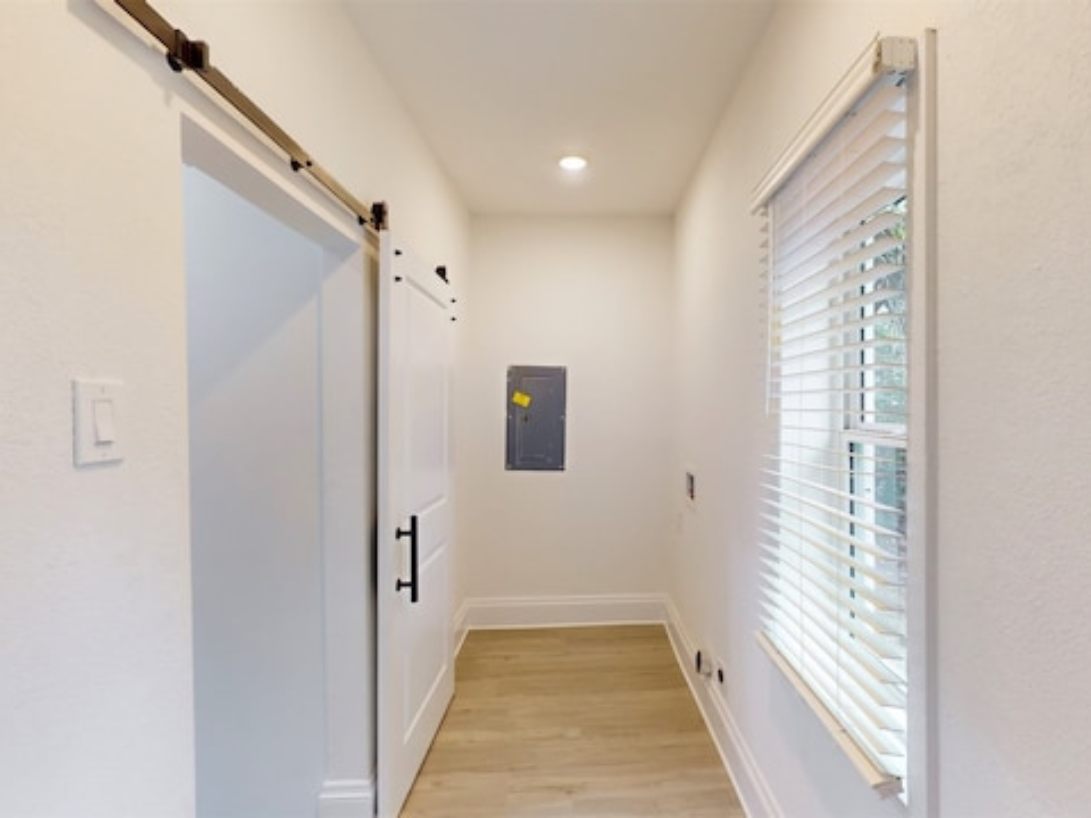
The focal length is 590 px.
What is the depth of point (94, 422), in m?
0.850
